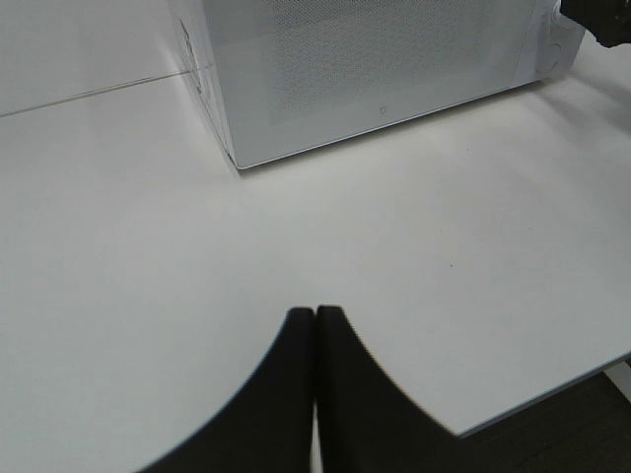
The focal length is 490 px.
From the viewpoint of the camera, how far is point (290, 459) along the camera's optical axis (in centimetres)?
6.0

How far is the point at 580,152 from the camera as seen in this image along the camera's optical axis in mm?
452

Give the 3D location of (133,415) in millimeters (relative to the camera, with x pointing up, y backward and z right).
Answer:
(-122, -299, -110)

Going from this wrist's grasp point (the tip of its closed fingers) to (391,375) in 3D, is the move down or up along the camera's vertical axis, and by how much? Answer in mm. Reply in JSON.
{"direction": "down", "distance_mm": 70}

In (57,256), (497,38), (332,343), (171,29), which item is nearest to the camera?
(332,343)

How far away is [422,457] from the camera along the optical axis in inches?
2.39

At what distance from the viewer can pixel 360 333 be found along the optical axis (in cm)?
33.1

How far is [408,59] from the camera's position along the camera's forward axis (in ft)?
1.404

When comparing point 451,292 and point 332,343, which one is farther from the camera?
point 451,292

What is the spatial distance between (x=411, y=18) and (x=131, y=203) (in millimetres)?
284

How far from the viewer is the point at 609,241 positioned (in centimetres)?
38.0

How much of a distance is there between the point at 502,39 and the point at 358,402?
45.7cm

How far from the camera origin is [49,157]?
0.471m

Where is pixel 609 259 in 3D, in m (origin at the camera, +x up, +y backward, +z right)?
(-0.033, -0.368, 0.222)

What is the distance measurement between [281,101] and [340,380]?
0.348m

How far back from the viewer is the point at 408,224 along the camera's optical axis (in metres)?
0.397

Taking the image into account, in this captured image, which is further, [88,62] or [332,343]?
[88,62]

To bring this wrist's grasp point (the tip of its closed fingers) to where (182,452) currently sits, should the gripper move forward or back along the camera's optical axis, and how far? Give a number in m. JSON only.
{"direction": "back", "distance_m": 0.058}

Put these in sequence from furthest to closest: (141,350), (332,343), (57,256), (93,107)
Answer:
1. (93,107)
2. (57,256)
3. (141,350)
4. (332,343)

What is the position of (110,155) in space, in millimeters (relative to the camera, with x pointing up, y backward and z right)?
(58, -470, -195)

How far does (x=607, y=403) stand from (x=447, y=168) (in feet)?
2.929

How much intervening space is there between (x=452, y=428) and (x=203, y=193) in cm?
27.0

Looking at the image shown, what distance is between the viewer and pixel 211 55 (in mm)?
363

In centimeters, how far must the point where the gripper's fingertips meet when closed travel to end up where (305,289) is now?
23.7

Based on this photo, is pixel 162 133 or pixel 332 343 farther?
pixel 162 133

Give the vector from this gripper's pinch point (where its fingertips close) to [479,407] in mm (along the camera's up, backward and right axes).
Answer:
(-84, -175, 100)

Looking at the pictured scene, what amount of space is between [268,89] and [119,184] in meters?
0.164
